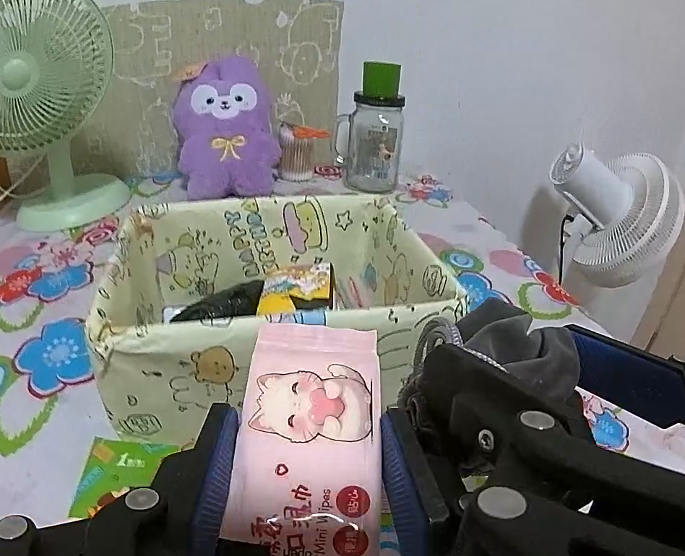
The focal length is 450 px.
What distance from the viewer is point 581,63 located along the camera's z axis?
76.2 centimetres

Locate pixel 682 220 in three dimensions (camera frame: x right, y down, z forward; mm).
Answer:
(621, -113, 631)

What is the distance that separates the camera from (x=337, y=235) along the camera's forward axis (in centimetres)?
34.9

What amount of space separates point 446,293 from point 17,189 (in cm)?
71.9

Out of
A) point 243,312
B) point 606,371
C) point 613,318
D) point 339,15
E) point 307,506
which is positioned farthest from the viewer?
point 613,318

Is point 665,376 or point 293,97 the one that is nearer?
point 665,376

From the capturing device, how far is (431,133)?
0.767 m

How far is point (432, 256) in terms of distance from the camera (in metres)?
0.266

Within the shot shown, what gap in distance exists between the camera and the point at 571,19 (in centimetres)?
70.7

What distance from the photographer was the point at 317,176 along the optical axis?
0.688 meters

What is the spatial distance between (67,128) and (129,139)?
0.209m

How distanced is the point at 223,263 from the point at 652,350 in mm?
1396

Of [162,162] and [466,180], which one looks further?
[466,180]

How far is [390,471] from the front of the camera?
101mm

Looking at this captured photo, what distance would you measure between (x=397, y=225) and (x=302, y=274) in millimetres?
76

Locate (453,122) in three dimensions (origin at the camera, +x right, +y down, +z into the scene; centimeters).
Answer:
(20.7, -28.7, 76.9)

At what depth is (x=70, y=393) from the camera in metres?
0.266

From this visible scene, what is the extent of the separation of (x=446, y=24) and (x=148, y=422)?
747 millimetres

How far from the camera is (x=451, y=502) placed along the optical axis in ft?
0.237

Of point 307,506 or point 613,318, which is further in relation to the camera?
point 613,318

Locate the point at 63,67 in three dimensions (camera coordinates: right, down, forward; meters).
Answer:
(-0.292, -0.233, 0.369)

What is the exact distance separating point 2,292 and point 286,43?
1.747ft

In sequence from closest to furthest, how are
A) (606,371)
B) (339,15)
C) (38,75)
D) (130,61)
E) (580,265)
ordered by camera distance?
(606,371) < (38,75) < (130,61) < (339,15) < (580,265)
